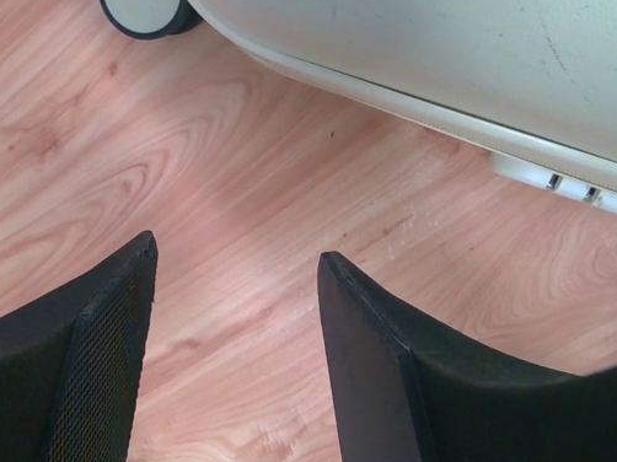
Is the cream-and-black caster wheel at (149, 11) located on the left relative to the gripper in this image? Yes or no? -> yes
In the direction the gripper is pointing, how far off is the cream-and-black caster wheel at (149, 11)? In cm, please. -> 18 cm
